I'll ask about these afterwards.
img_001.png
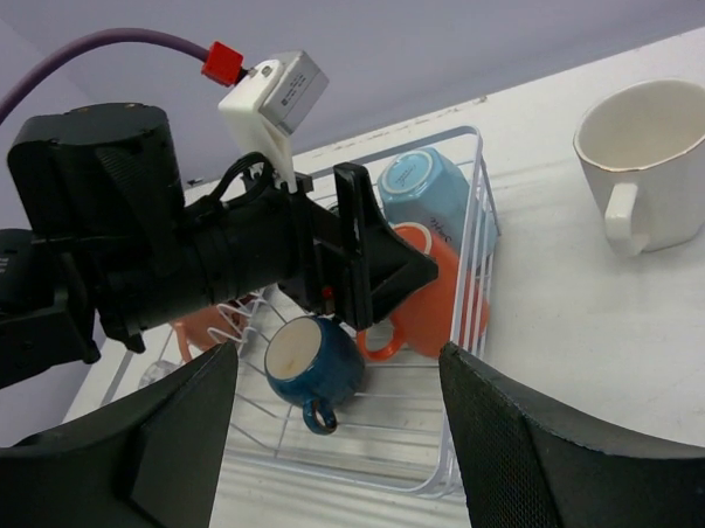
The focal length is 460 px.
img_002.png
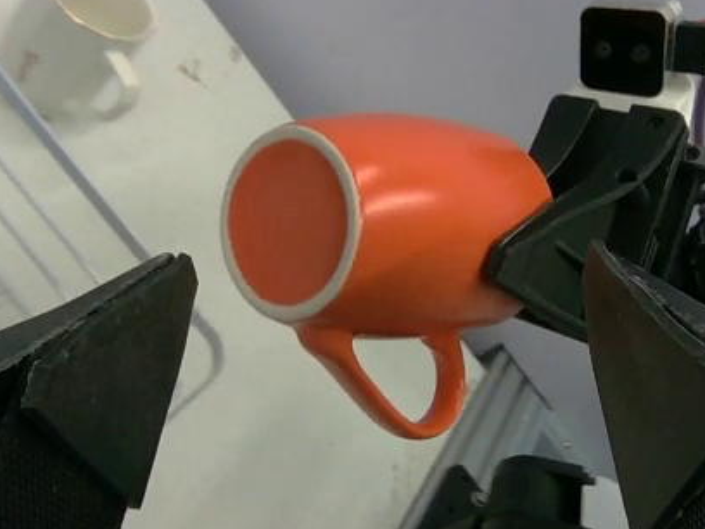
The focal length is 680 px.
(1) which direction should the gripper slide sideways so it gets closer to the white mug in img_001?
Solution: right
